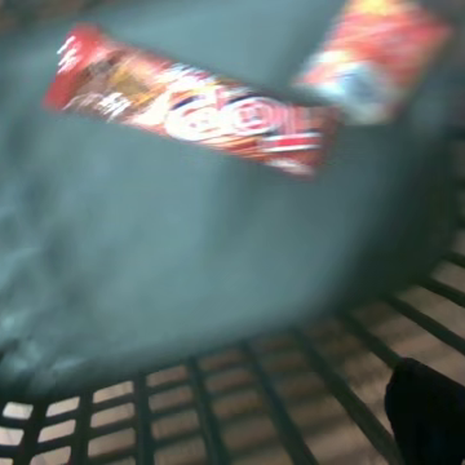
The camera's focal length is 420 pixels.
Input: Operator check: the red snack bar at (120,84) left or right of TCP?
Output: Left.
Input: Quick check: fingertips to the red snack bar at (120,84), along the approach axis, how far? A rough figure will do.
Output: Around 8 in.
